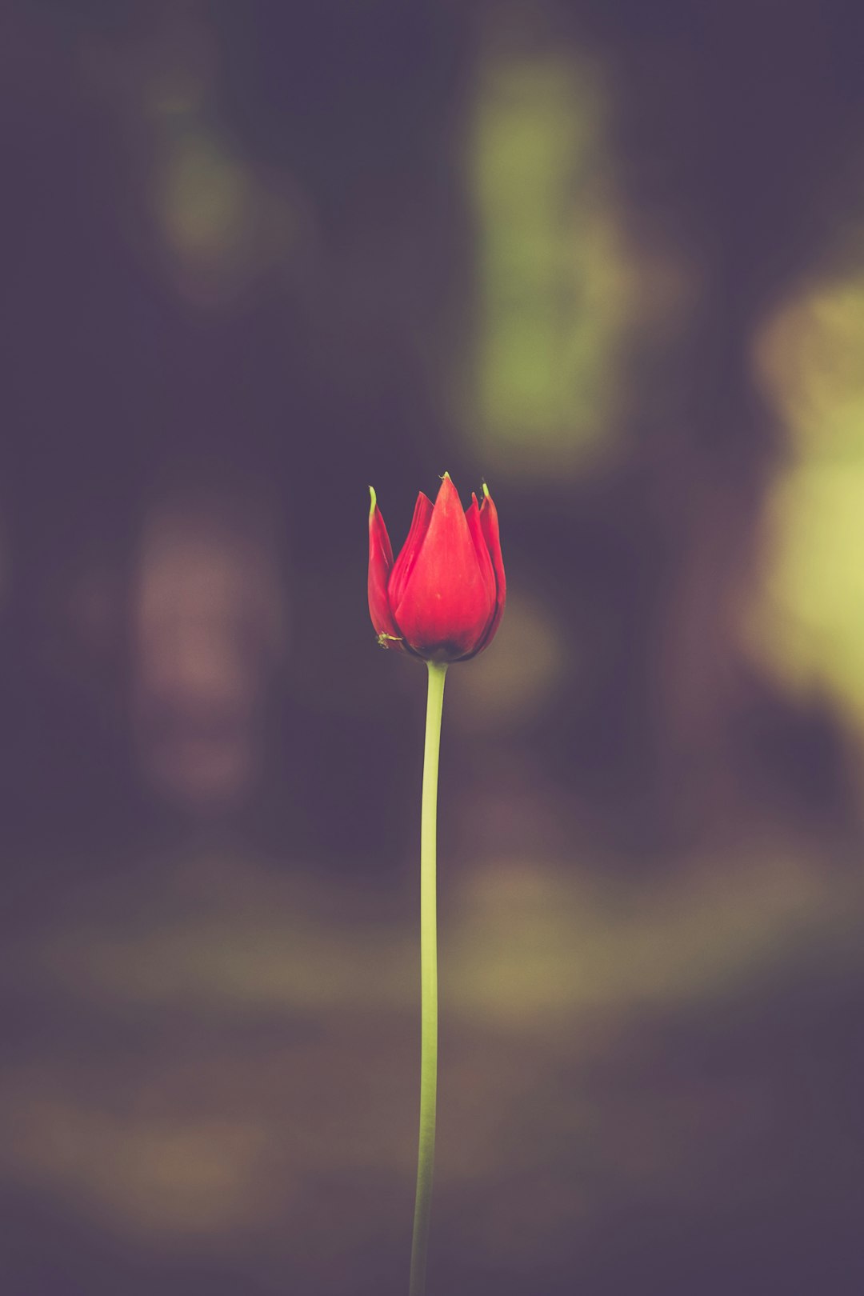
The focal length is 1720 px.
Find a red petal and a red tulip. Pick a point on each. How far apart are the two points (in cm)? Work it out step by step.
Red petal: at (446, 586), depth ≈ 50.8 cm
Red tulip: at (438, 578), depth ≈ 50.8 cm
Offset in the image plane ≈ 0.3 cm
Depth offset = 50.8 - 50.8 = 0.0 cm
Distance = √(offset in the image plane² + depth offset²) = √(0.3² + 0.0²) = 0.3 cm
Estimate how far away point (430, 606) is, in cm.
50.9
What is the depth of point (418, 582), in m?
0.509
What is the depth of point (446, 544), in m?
0.508
